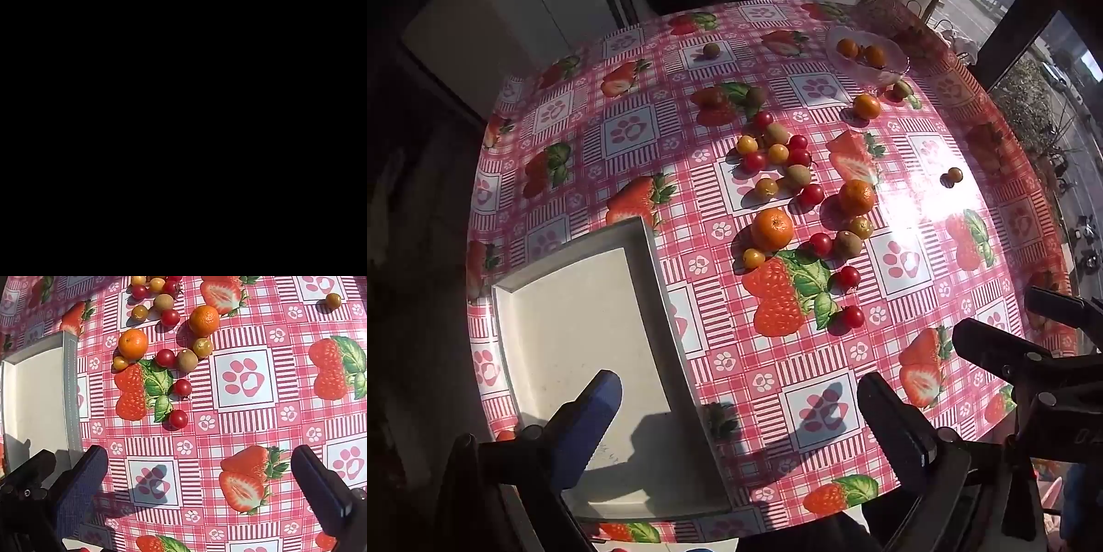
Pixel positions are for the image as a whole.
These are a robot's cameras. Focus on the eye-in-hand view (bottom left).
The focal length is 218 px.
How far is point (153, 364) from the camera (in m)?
0.281
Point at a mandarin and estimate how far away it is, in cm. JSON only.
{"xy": [132, 344], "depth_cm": 25.7}
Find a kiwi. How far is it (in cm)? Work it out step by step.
Position in the image: (186, 360)
Opposite edges: (180, 371), (192, 351)
Size in pixels = √((192 − 180)² + (371 − 351)²) = 23 px
Actual size ≈ 2.7 cm
Depth = focal length × actual size / size in pixels = 218 × 2.7 / 23 = 25.6 cm
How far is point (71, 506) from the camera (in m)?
0.067
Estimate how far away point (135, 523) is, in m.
0.262
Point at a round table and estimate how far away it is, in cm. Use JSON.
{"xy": [274, 391], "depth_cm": 24.7}
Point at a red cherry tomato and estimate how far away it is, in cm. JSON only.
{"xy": [177, 419], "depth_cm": 24.8}
